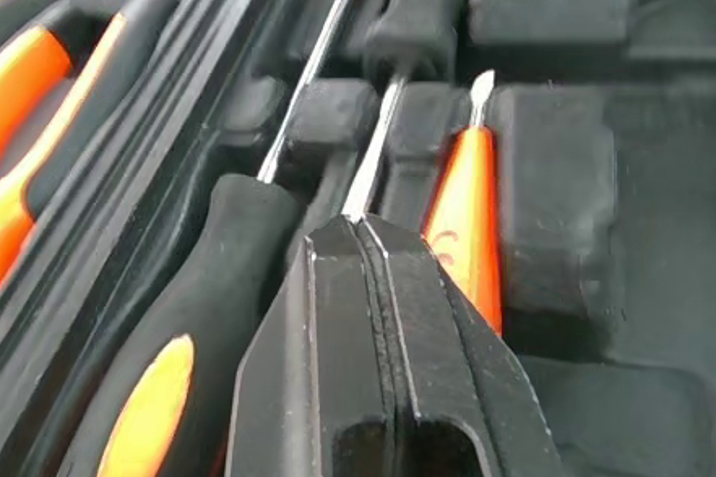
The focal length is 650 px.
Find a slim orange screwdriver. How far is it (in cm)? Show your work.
Position in the image: (460, 234)
Opposite edges: (433, 205), (496, 203)
Apparent span = sqrt((496 - 433)^2 + (205 - 203)^2) = 63 px
Actual span: about 1.1 cm
Distance = focal length * actual span / apparent span = 650 * 1.1 / 63 = 11.3 cm
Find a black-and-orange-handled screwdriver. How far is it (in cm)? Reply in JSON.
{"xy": [143, 458], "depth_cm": 9.4}
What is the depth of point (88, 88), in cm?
15.4
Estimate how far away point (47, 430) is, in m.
0.10
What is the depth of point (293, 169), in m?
0.14
